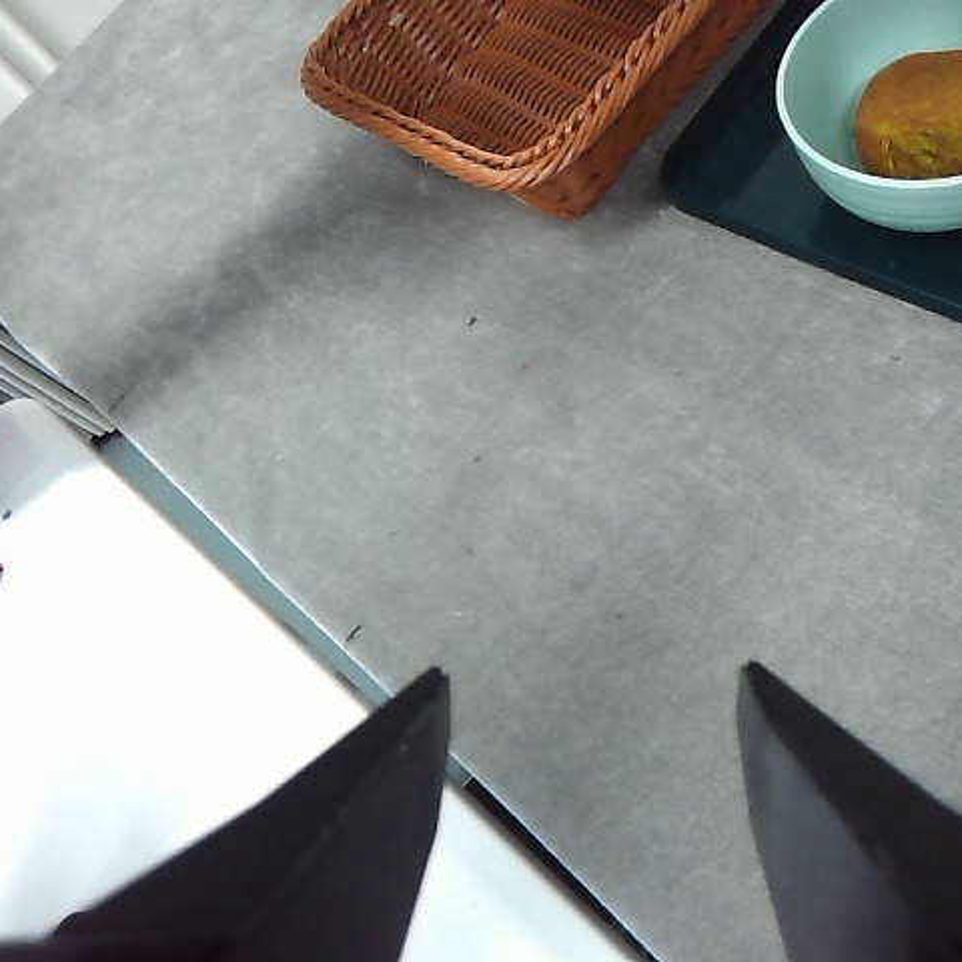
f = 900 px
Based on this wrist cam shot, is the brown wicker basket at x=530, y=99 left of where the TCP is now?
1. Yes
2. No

1. Yes

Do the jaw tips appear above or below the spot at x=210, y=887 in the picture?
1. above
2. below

1. above

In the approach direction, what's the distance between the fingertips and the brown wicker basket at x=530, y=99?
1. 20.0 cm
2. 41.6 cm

2. 41.6 cm

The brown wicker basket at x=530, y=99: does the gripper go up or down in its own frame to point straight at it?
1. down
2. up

2. up

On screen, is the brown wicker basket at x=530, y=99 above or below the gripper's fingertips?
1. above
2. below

1. above

